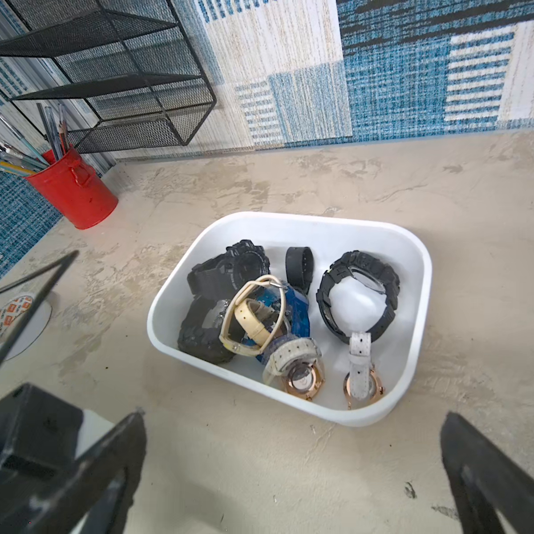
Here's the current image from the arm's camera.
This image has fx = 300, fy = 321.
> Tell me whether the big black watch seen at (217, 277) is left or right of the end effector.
Left
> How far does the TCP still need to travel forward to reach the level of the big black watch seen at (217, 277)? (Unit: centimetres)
18.2 centimetres
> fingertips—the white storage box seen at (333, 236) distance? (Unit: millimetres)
233 millimetres
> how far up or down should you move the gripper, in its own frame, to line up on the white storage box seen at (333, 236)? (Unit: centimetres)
Down 2.7 centimetres
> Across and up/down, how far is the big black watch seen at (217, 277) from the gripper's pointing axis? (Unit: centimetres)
Left 7.3 centimetres, down 4.7 centimetres
